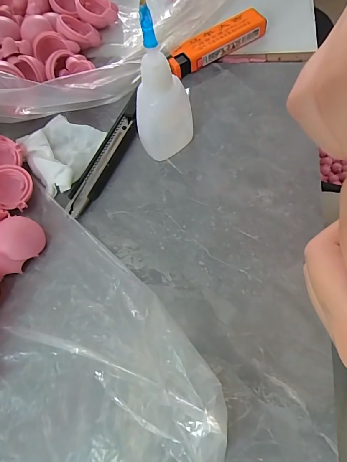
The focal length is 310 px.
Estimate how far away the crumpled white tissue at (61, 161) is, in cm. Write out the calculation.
Opposite edges: (34, 174), (106, 132)
True span ≈ 5.7 cm
Apparent span = √((106 − 34)² + (174 − 132)²) = 83 px
Depth = focal length × true span ÷ apparent span = 310 × 5.7 ÷ 83 = 21.3 cm
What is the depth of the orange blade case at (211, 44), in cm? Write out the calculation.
Opposite edges: (170, 67), (265, 18)
True span ≈ 8.2 cm
Apparent span = √((265 − 170)² + (67 − 18)²) = 107 px
Depth = focal length × true span ÷ apparent span = 310 × 8.2 ÷ 107 = 23.8 cm
